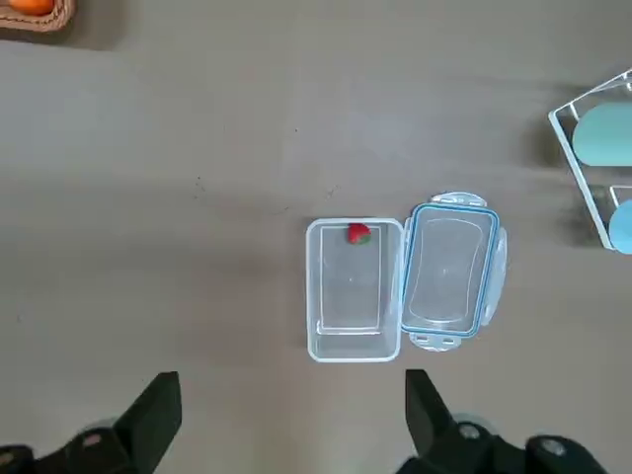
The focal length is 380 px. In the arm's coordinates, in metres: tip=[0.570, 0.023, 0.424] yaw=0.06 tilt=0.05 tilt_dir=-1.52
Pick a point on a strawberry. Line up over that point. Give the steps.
Strawberry: at (358, 234)
Where the gripper would land: (311, 234)
Gap right in the picture ≈ 0.067 m
Gap up in the picture ≈ -0.006 m
Picture right, in the arm's axes = (cos(yaw), sin(yaw)) = (cos(0.06), sin(0.06)) = (0.998, 0.060)
Picture up, in the arm's axes = (-sin(yaw), cos(yaw)) = (-0.060, 0.998)
Move = gap right × picture right + gap up × picture up = 0.067 × (0.998, 0.060) + (-0.006) × (-0.060, 0.998) = (0.067, -0.002) m
New position = tip + move = (0.570, 0.023) + (0.067, -0.002) = (0.637, 0.021) m
Length of the move = √(0.067² + (-0.002)²) = 0.067 m
Already lined up (within 0.02 m)? 0.067 ≥ 0.02, so no
